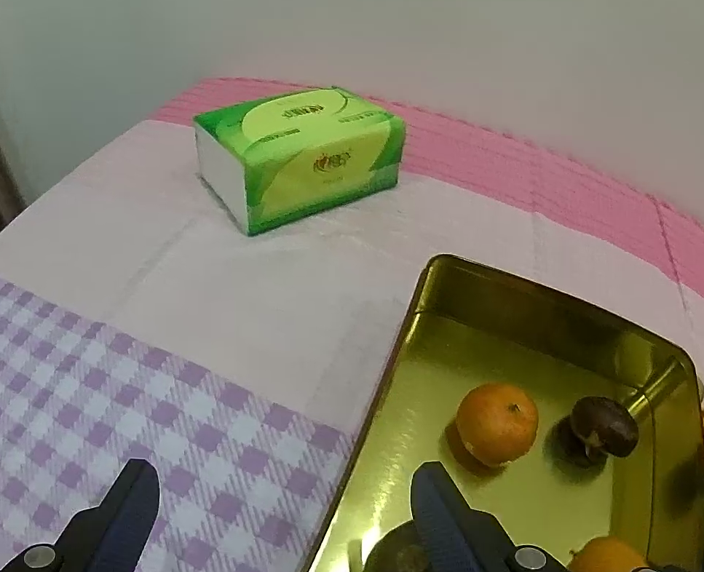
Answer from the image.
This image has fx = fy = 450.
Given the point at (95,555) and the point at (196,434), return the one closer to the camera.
The point at (95,555)

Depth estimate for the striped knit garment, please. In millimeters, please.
Not in the image

